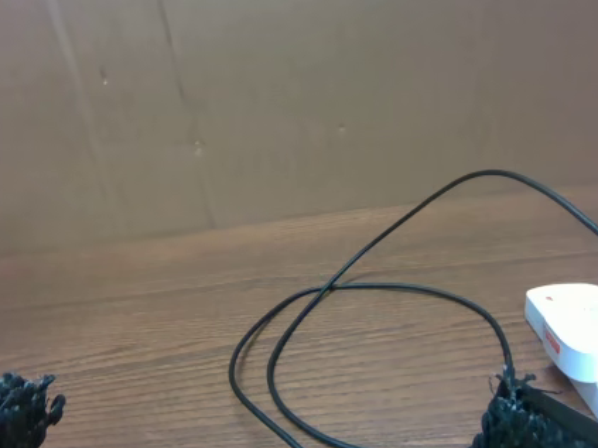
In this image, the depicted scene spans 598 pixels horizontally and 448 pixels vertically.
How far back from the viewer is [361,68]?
568 millimetres

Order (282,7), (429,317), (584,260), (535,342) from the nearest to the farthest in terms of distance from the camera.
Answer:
1. (535,342)
2. (429,317)
3. (584,260)
4. (282,7)

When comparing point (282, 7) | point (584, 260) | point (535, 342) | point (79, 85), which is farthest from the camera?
point (79, 85)

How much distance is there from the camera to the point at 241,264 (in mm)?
546

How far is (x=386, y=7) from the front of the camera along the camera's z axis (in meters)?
0.541

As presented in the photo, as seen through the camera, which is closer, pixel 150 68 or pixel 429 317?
pixel 429 317

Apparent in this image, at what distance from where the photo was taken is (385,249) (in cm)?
52.8

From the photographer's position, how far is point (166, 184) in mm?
638

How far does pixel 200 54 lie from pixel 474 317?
43.4cm

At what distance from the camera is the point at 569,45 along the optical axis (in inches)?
21.57

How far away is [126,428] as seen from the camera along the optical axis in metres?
0.337

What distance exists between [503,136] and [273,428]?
1.530 ft

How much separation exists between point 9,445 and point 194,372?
1.053 ft

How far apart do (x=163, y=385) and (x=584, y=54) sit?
0.580 metres

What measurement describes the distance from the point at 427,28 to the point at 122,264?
1.574ft

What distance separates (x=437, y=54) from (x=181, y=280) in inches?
15.92

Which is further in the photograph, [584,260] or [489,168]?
[489,168]

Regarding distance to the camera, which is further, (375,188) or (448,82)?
(375,188)

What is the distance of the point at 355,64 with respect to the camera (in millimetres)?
567

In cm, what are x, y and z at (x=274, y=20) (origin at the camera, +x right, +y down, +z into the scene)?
(-3.0, -24.3, 55.1)

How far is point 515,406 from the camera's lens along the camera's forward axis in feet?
0.288

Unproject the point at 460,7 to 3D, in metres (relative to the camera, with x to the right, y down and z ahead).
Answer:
(0.183, -0.246, 0.537)

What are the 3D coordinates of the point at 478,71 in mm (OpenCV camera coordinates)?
(214, -182, 564)
